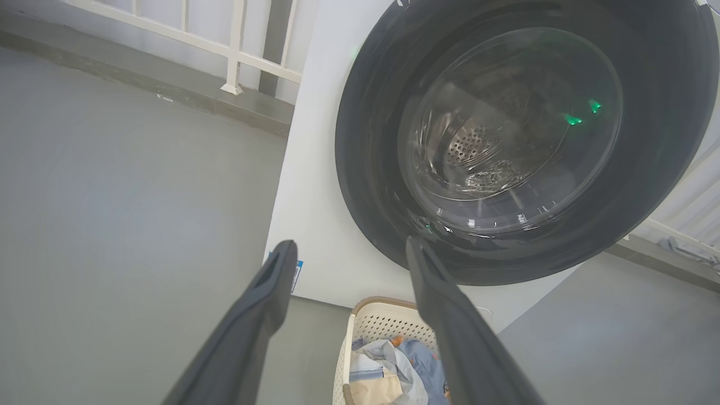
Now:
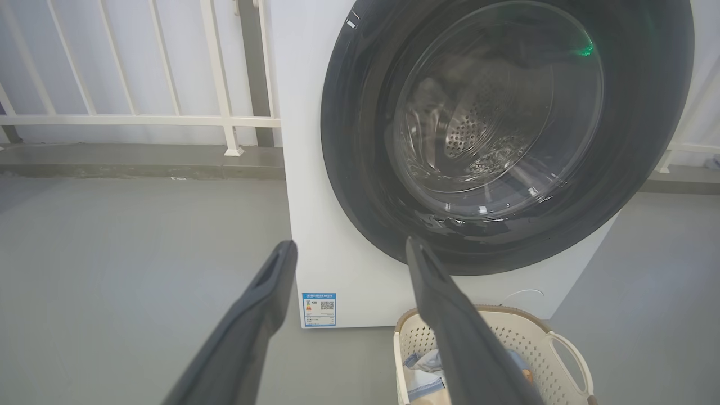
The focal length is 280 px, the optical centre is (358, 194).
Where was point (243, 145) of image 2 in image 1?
[243, 85]
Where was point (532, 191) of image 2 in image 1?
[520, 218]
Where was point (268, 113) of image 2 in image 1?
[278, 60]
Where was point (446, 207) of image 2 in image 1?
[439, 211]
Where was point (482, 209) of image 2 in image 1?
[471, 222]
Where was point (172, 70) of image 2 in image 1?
out of view
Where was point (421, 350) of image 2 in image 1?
[368, 337]
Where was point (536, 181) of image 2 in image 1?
[528, 209]
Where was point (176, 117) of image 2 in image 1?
[180, 32]
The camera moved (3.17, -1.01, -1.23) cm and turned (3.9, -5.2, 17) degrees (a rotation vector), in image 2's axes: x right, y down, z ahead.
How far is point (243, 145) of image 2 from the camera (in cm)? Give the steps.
Same point in image 1: (243, 85)
Lens distortion: small
With the camera's turn undone = (243, 85) rotated by (-3.9, 5.2, -17) degrees = (251, 142)
Parallax in x = 251 - 243 = 8 px, too small to triangulate
Depth ≈ 107.7 cm
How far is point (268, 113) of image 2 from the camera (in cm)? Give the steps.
Same point in image 1: (278, 60)
Lens distortion: small
With the camera's turn undone = (278, 60) rotated by (-3.9, 5.2, -17) degrees = (275, 109)
Parallax in x = 275 - 268 = 7 px, too small to triangulate
Depth ≈ 96.7 cm
